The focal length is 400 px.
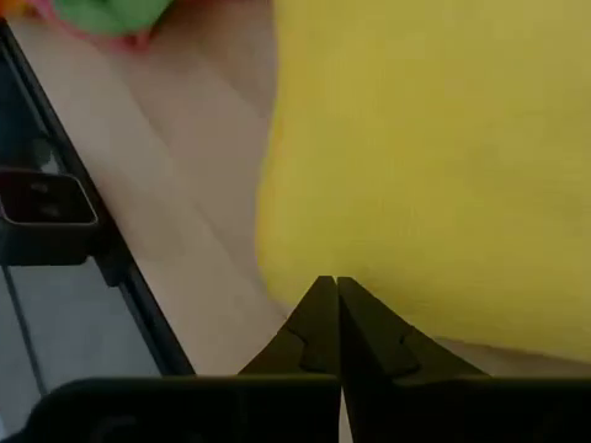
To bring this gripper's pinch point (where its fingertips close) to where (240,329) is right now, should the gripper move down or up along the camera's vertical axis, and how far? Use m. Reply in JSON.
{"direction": "down", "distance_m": 0.025}

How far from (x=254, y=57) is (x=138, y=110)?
0.273ft

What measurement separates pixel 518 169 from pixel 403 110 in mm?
39

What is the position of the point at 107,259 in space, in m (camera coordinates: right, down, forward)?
(-0.103, 0.021, 0.220)

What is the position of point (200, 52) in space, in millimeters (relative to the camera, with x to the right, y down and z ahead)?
(-46, -81, 192)

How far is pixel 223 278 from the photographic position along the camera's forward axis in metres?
0.172

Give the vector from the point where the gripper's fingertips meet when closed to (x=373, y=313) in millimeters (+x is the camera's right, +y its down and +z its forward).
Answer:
(3, 0, -28)

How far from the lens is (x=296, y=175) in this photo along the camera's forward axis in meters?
0.147

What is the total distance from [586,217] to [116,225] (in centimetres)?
21.3

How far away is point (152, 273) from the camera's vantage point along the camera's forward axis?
0.201 m

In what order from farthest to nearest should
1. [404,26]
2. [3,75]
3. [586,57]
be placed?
[3,75] → [404,26] → [586,57]

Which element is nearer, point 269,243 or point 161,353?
point 269,243

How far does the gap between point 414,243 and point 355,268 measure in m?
0.022

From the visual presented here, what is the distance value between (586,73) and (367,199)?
68mm

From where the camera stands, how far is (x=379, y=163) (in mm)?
129

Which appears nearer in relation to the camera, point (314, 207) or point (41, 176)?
point (314, 207)

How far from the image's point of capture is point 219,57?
0.603 ft

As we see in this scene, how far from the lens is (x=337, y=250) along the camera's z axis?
0.445ft

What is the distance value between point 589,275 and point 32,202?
0.747ft

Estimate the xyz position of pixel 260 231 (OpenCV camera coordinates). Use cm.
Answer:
(-1.4, 0.4, 15.6)

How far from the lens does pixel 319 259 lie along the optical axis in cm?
14.0

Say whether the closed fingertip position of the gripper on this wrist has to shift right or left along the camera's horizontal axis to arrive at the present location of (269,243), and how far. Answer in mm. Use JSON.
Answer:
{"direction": "left", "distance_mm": 23}

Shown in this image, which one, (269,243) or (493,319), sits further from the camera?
(269,243)

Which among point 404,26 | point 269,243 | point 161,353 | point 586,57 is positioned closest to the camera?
point 586,57

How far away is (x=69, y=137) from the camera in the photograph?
26.1 cm

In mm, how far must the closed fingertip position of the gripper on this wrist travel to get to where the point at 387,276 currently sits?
24

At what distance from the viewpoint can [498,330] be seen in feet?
0.351
